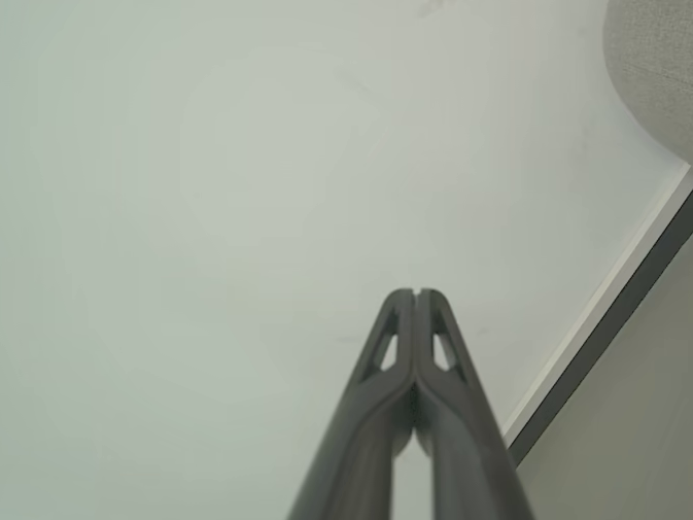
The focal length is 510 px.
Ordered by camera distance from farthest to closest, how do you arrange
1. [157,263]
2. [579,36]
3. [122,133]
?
1. [157,263]
2. [122,133]
3. [579,36]

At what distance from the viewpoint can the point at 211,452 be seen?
804mm

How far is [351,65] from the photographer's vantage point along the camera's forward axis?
529 millimetres

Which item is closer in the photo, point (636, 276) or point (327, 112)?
point (327, 112)

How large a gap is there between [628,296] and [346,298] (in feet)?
1.288

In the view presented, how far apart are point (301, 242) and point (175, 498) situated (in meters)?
0.528

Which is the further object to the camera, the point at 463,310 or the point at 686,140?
the point at 463,310

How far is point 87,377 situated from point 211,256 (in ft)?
0.887

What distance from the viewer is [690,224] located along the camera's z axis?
59.6cm

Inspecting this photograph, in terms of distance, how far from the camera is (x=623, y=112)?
539mm

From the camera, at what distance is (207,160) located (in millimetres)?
582

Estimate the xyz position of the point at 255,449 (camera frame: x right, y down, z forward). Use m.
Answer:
(-0.142, 0.297, 0.802)

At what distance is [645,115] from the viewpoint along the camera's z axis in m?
0.351

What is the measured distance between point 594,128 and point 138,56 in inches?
19.46

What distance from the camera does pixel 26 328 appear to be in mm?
697

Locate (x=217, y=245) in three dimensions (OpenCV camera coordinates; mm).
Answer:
(-154, -17, 634)

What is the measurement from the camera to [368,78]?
1.753 ft

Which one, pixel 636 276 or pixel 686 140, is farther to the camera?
pixel 636 276

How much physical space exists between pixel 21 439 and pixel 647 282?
0.938 meters

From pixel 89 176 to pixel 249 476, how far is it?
0.518 m

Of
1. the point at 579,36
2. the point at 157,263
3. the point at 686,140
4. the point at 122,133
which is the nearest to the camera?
the point at 686,140

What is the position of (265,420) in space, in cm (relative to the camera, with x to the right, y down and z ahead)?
(-12.2, 24.2, 77.2)

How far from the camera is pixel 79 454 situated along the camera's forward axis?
80.8cm
